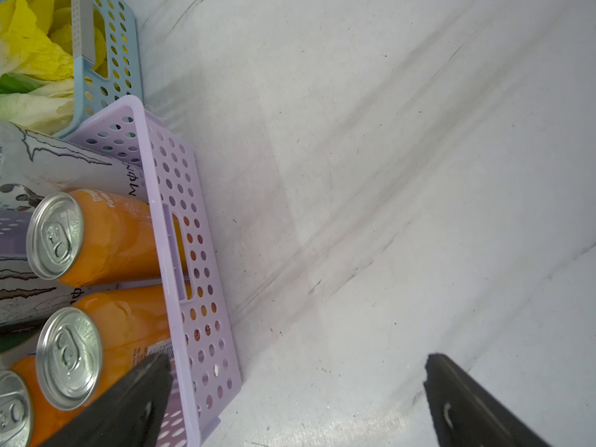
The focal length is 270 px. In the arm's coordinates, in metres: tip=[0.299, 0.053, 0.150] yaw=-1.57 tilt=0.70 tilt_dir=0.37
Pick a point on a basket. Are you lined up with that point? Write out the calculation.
Basket: pixel (191, 267)
Spot straight below the gripper: (347, 312)
Offset right in the picture ≈ -0.121 m
Offset up in the picture ≈ 0.033 m
Picture right, in the arm's axes = (cos(yaw), sin(yaw)) = (cos(-1.57), sin(-1.57)) = (0.001, -1.000)
Picture up, in the arm's axes = (-sin(yaw), cos(yaw)) = (1.000, 0.001)
Move = offset right × picture right + offset up × picture up = -0.121 × (0.001, -1.000) + 0.033 × (1.000, 0.001) = (0.033, 0.121) m
New position = tip + move = (0.299, 0.053) + (0.033, 0.121) = (0.332, 0.174) m
Distance to move = √(0.033² + 0.121²) = 0.125 m
Lined up (within 0.02 m)? 0.125 ≥ 0.02, so no
